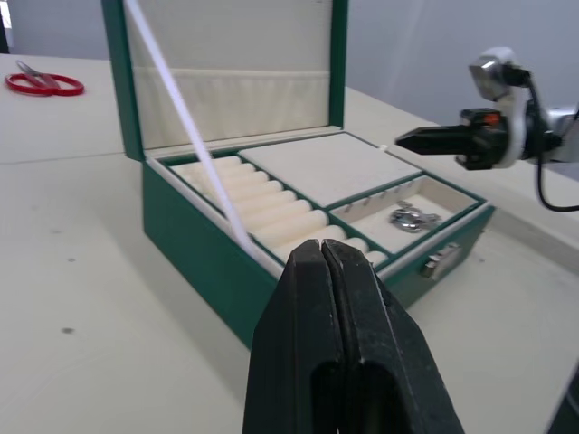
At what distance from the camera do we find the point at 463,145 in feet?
1.192

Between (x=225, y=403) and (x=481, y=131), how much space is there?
0.337 m

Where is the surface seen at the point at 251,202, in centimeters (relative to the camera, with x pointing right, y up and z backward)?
(-2.5, 0.9, -23.2)

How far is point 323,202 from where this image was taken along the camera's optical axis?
248mm

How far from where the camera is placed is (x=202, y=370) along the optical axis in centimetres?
18.3

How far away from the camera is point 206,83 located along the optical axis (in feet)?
0.927

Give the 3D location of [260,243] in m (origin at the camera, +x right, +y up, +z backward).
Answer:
(-0.016, -0.014, -0.190)

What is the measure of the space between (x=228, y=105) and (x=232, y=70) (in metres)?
0.028

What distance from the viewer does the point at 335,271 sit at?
7.5 cm

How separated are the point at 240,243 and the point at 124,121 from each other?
5.56 inches

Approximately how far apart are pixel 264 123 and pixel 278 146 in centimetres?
3.5

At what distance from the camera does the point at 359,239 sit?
0.214 m

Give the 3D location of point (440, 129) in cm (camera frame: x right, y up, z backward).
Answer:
(15.7, 9.1, -37.0)

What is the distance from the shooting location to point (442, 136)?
36.6 centimetres

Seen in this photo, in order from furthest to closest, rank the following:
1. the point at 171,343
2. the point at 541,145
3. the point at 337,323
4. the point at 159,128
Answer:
the point at 541,145 → the point at 159,128 → the point at 171,343 → the point at 337,323

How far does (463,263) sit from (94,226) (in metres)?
0.302

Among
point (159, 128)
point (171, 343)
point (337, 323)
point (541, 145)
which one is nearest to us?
point (337, 323)

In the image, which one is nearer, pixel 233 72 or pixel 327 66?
pixel 233 72

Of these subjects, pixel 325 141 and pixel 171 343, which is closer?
pixel 171 343

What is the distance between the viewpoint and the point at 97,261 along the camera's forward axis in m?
0.235

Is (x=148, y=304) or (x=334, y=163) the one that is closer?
(x=148, y=304)

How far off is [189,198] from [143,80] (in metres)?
0.093

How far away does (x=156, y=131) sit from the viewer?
0.261 meters
